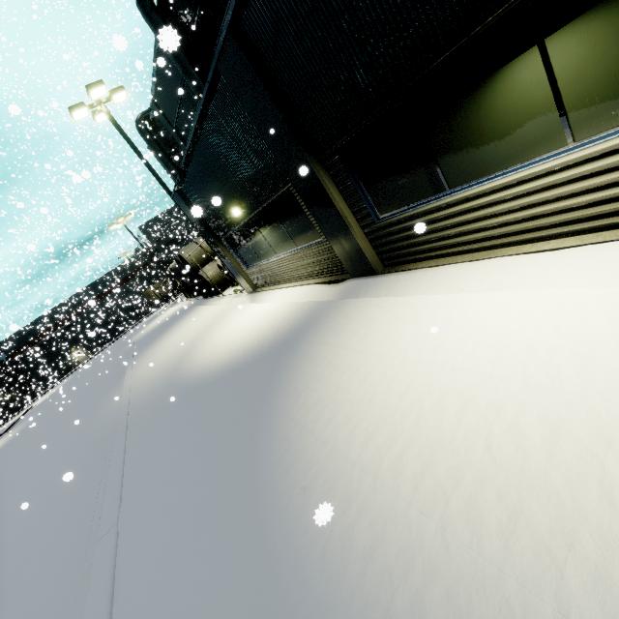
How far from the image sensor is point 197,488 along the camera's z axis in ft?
12.7

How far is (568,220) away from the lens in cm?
370

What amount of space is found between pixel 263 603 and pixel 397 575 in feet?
3.49

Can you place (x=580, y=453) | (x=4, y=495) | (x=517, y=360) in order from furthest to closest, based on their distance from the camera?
1. (x=4, y=495)
2. (x=517, y=360)
3. (x=580, y=453)

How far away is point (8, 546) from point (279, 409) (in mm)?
7684

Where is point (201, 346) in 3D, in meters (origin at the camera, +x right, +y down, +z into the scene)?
(-3.60, 1.24, 10.33)

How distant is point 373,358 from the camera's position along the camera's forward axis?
3.94 m

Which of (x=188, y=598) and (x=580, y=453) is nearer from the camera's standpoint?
(x=580, y=453)

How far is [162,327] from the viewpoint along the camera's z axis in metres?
23.3

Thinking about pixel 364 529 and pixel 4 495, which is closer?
pixel 364 529

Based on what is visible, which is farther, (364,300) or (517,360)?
(364,300)

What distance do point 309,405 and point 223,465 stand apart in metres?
1.34

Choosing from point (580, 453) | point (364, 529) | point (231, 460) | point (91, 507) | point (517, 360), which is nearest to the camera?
point (580, 453)

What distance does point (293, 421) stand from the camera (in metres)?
3.87

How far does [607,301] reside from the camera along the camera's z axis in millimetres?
2619

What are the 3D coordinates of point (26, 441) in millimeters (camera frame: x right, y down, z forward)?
(-16953, 7911, 18547)

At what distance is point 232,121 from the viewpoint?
700 cm

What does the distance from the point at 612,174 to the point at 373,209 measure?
3.32 meters

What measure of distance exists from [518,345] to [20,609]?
7520 millimetres

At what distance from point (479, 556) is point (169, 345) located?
14680 mm

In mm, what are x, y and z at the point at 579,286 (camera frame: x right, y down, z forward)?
(2723, -229, 3117)

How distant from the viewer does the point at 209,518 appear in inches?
130

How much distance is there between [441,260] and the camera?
17.5 ft
